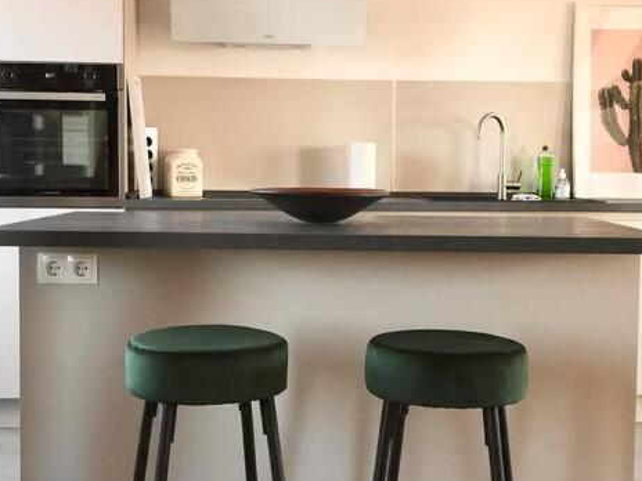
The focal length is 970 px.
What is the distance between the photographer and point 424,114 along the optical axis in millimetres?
4955

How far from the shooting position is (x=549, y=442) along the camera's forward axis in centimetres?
263

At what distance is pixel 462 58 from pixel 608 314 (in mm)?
2586

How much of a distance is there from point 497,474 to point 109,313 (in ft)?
3.75

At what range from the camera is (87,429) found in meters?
2.63

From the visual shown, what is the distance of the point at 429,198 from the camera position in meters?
4.81

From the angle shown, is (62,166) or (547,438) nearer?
(547,438)

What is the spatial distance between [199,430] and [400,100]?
107 inches

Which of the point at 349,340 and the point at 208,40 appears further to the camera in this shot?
the point at 208,40

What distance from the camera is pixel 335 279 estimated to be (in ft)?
8.60

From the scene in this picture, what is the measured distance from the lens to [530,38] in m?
4.95

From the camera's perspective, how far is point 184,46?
4.86 metres

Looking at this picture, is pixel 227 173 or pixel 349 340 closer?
pixel 349 340

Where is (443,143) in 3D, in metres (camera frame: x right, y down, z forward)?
(0.62, -0.50, 4.96)

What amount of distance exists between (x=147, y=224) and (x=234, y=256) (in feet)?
0.81

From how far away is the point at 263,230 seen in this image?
2500 millimetres

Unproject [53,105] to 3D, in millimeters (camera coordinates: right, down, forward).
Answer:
(-1164, -587, 4257)

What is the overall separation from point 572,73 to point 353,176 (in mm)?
1267

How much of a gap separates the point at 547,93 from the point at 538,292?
2589mm

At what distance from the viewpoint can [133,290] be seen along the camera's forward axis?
2.63 m

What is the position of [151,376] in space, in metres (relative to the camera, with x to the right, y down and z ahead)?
(-0.36, 0.29, 2.11)
